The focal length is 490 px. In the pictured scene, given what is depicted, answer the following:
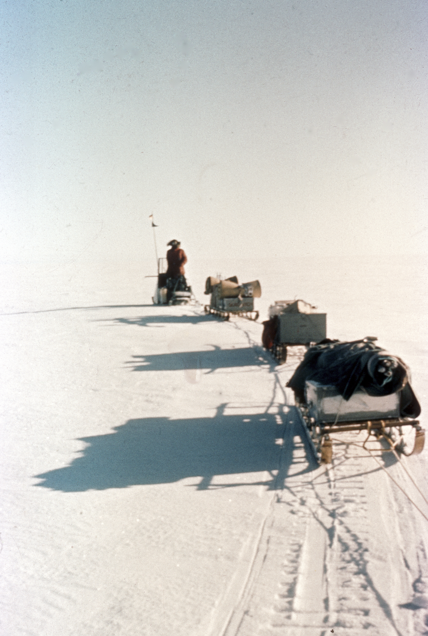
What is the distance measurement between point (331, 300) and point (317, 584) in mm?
23903

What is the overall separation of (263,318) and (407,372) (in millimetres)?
16300

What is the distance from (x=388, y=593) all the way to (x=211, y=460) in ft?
11.0

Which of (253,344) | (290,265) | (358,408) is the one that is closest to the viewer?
(358,408)

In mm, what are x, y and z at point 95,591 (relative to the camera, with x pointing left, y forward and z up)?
(1112, 4629, -2571)

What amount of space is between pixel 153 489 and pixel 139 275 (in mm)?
57075

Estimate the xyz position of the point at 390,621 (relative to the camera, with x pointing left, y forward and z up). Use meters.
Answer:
(-1.48, 4.13, -2.54)

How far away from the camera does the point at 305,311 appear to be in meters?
13.2

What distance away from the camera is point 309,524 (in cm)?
560

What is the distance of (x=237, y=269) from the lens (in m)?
64.4

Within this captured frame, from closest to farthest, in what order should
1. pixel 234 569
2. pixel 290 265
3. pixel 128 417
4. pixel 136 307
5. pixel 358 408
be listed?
pixel 234 569, pixel 358 408, pixel 128 417, pixel 136 307, pixel 290 265

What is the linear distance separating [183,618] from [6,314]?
22.7m

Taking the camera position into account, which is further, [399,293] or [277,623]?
[399,293]

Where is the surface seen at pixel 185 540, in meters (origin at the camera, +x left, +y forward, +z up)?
(0.31, 5.43, -2.45)

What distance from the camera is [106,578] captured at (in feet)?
15.8

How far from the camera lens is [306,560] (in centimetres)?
496

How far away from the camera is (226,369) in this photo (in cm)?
1264

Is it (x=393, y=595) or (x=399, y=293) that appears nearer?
(x=393, y=595)

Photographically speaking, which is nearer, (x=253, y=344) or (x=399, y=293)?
(x=253, y=344)

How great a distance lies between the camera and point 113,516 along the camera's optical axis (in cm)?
591

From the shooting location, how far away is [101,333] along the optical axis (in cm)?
1828

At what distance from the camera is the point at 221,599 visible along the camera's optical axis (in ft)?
14.6

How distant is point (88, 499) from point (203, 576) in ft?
7.12
